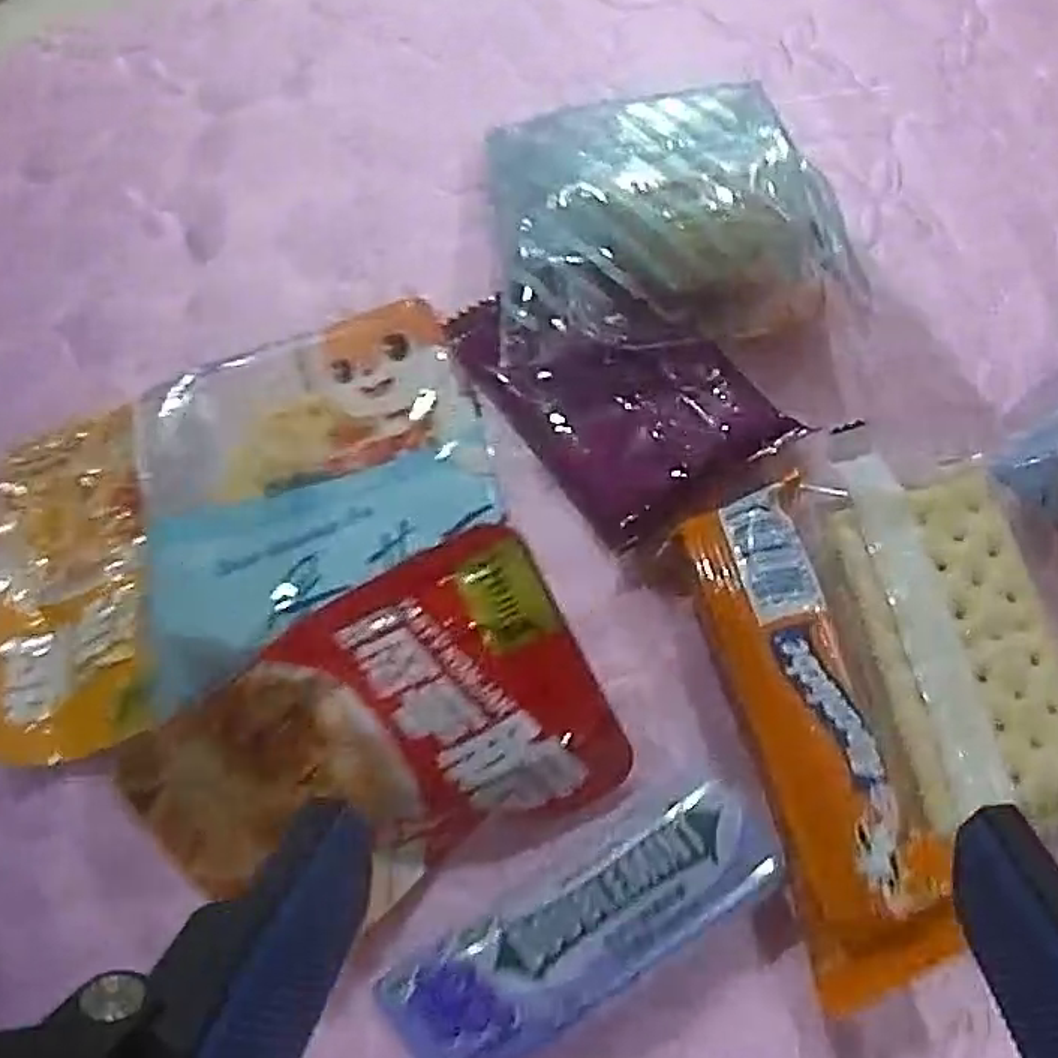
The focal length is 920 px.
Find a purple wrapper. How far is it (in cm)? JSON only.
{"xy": [625, 429], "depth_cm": 20.4}
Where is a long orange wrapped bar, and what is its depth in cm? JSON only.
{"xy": [820, 729], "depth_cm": 16.4}
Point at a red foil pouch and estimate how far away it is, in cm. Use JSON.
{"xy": [400, 714], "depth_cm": 16.2}
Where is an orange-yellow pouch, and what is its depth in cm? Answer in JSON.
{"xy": [56, 594], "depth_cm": 18.8}
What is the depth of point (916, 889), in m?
0.153
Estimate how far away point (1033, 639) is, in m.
0.185
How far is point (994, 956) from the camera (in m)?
0.094
